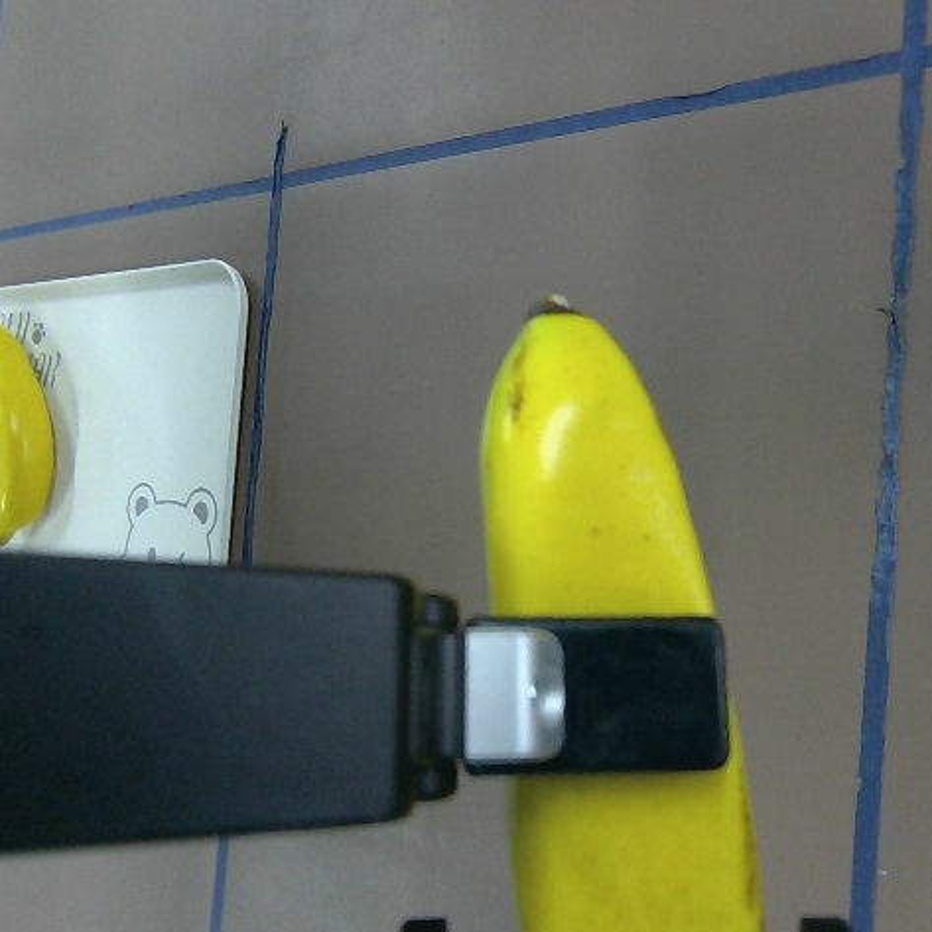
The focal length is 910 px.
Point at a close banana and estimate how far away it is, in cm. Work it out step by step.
Location: (4, 373)
Edge pixels: (3, 327), (25, 525)
Span in the image = sqrt((25 - 3)^2 + (525 - 327)^2) = 199 px
Real span ≈ 16.7 cm
Distance from the camera = focal length * real span / span in the image = 910 * 16.7 / 199 = 76.4 cm
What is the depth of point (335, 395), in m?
0.567
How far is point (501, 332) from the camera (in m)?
0.502
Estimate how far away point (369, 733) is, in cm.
13.2
